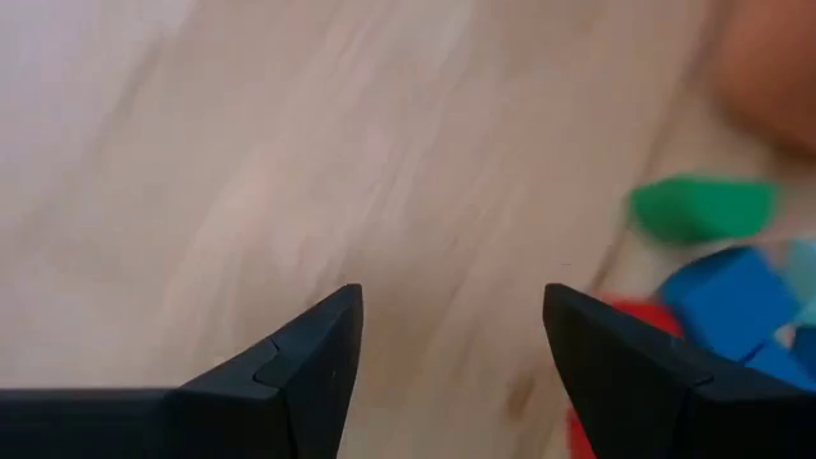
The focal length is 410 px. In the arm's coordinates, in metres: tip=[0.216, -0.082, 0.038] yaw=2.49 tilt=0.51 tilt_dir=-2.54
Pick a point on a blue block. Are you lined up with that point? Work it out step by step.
Blue block: at (735, 300)
Spot straight below the gripper: (416, 301)
Gap right in the picture ≈ 0.113 m
Gap up in the picture ≈ 0.000 m
Picture right, in the arm's axes = (cos(yaw), sin(yaw)) = (cos(2.49), sin(2.49)) = (-0.795, 0.606)
Picture up, in the arm's axes = (-sin(yaw), cos(yaw)) = (-0.606, -0.795)
Move = gap right × picture right + gap up × picture up = 0.113 × (-0.795, 0.606) + 0.000 × (-0.606, -0.795) = (-0.090, 0.068) m
Goal = tip + move = (0.216, -0.082) + (-0.090, 0.068) = (0.126, -0.014) m
Length of the move = √((-0.090)² + 0.068²) = 0.113 m
Lined up (within 0.02 m)? 0.113 ≥ 0.02, so no
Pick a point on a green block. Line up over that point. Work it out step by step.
Green block: at (701, 208)
Spot straight below the gripper: (416, 301)
Gap right in the picture ≈ 0.100 m
Gap up in the picture ≈ 0.032 m
Picture right, in the arm's axes = (cos(yaw), sin(yaw)) = (cos(2.49), sin(2.49)) = (-0.795, 0.606)
Picture up, in the arm's axes = (-sin(yaw), cos(yaw)) = (-0.606, -0.795)
Move = gap right × picture right + gap up × picture up = 0.100 × (-0.795, 0.606) + 0.032 × (-0.606, -0.795) = (-0.099, 0.035) m
Goal = tip + move = (0.216, -0.082) + (-0.099, 0.035) = (0.117, -0.047) m
Length of the move = √((-0.099)² + 0.035²) = 0.105 m
Lined up before the move (within 0.02 m)? 0.105 ≥ 0.02, so no
